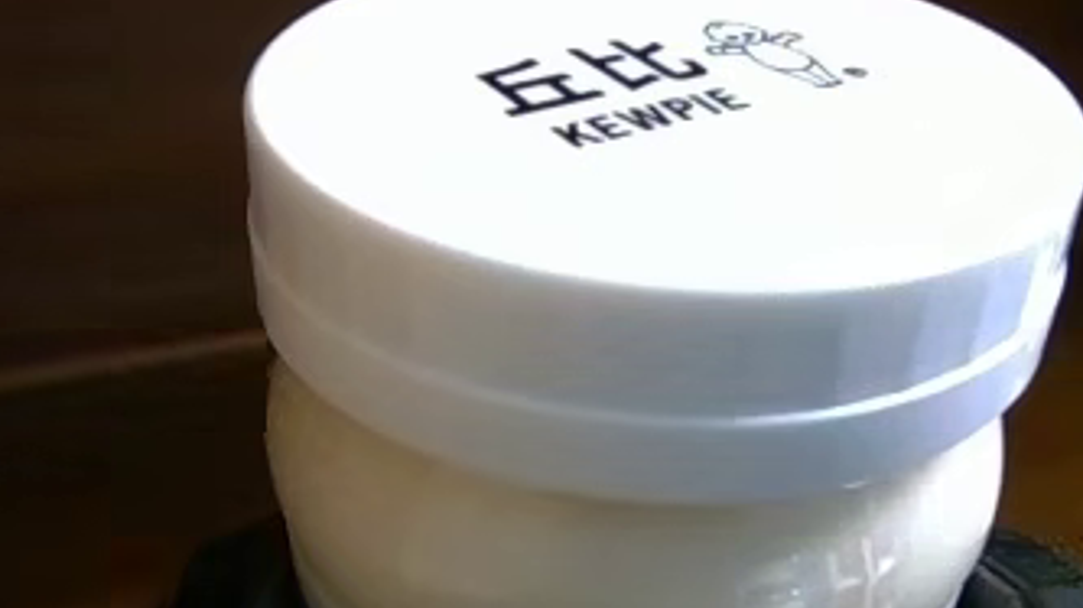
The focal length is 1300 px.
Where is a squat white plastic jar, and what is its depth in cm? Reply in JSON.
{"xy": [661, 258], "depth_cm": 6.1}
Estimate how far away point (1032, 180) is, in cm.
7.1
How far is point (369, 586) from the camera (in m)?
0.078
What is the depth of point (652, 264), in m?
0.060
